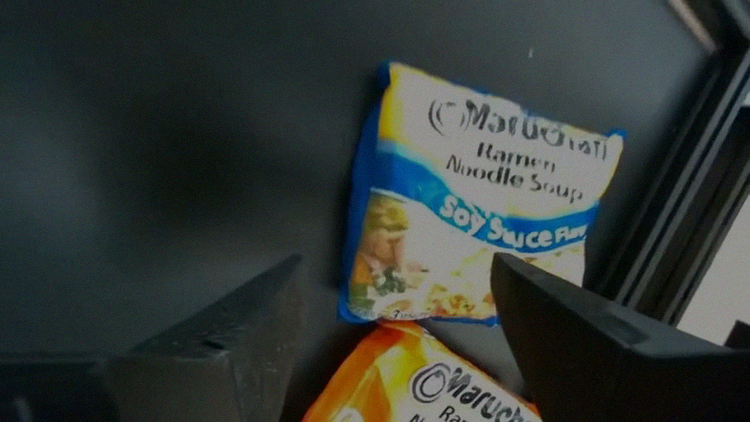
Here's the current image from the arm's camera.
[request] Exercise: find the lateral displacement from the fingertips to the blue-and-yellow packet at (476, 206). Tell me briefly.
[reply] 3.3 centimeters right, more or less.
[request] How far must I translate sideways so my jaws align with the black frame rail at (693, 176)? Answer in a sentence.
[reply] That's 19.4 centimeters right.
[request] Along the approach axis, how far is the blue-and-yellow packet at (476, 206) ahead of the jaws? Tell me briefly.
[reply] Something like 5.4 centimeters.
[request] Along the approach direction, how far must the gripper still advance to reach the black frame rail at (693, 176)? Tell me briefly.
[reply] About 13.8 centimeters.
